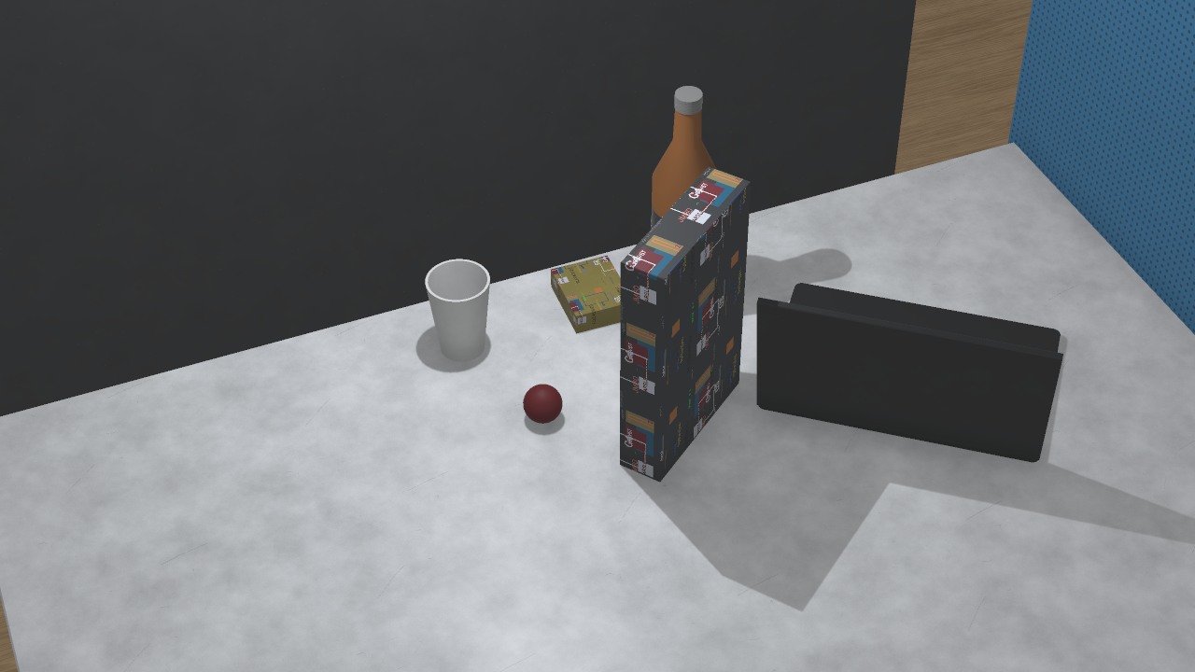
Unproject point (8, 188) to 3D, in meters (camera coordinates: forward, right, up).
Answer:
(2.320, -0.709, 0.178)

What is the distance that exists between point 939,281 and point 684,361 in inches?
17.71

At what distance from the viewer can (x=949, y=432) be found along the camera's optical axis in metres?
2.08

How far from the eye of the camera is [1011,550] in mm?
1996

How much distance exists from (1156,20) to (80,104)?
1.24m

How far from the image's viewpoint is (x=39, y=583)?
197.2 centimetres

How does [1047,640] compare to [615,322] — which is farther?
[615,322]

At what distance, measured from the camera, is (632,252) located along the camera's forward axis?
1901 millimetres

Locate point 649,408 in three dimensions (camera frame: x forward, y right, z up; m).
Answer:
(2.003, 0.054, -0.075)

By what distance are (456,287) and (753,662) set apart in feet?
1.91

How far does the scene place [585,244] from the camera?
2749 mm

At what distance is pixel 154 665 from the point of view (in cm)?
189.4

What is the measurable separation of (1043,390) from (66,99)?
3.846ft

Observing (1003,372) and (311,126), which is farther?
(311,126)

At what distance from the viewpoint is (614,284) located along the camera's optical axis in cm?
226.2

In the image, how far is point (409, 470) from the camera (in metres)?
2.08

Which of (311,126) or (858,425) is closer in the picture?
(858,425)
